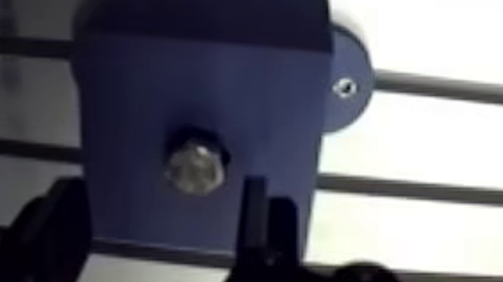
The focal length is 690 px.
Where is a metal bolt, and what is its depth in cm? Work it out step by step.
Pixel: (195, 168)
Edges: (166, 166), (225, 166)
Span in pixels = 225 − 166 = 59 px
Real span ≈ 1.8 cm
Depth = focal length × real span / span in pixels = 690 × 1.8 / 59 = 21.1 cm
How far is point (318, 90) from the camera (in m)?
0.20
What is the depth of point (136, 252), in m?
0.32
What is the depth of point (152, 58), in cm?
19.4
